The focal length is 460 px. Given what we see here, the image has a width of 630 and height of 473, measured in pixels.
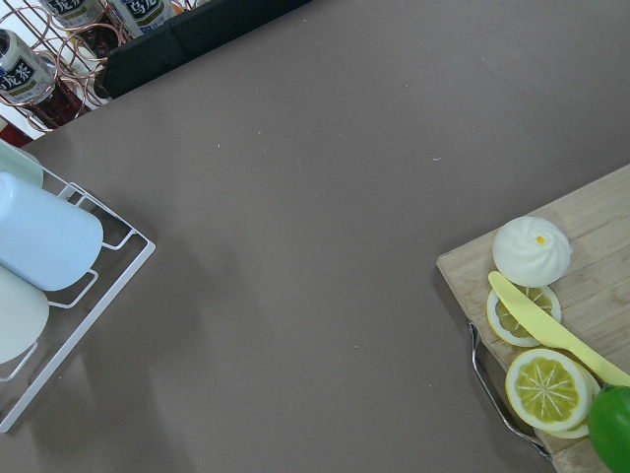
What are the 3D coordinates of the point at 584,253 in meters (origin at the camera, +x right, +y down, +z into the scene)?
(0.228, 0.012, 0.387)

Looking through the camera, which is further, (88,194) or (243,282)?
(88,194)

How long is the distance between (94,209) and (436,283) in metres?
0.370

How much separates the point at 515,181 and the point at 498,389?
0.630 ft

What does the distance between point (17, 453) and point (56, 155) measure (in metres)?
0.322

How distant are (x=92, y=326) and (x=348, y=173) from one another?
0.984 feet

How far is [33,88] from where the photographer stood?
54.8cm

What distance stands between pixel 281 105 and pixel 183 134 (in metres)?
0.115

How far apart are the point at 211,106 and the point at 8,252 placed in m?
0.270

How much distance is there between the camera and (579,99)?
45.4cm

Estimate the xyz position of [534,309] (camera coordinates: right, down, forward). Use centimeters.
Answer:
(17.6, 5.7, 36.9)

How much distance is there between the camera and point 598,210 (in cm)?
39.8

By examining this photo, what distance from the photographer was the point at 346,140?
0.482 m

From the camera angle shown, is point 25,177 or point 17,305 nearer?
point 17,305

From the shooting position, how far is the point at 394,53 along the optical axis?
50.9 centimetres

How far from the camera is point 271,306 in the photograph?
0.433 m

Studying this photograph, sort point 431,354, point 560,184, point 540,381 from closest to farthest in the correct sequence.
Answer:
point 540,381
point 431,354
point 560,184

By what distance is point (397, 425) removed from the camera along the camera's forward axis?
380 mm

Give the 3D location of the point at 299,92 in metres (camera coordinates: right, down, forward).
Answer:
(-0.018, -0.164, 0.512)

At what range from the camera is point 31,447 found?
0.425m

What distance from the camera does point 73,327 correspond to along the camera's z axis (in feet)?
1.503

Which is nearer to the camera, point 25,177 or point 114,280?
point 25,177

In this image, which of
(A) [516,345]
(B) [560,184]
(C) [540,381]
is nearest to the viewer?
(C) [540,381]
